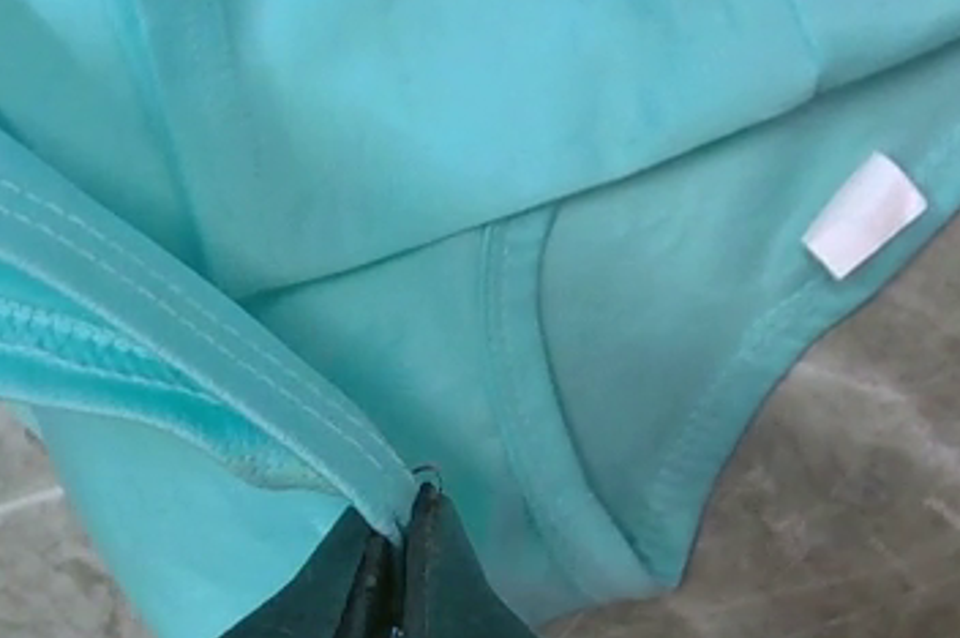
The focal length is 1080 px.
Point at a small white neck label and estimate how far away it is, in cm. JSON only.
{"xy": [876, 200], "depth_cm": 22.5}
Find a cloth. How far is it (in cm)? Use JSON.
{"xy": [211, 102], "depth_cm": 22.7}
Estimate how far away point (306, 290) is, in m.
0.247
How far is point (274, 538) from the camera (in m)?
0.232
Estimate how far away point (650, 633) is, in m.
0.263
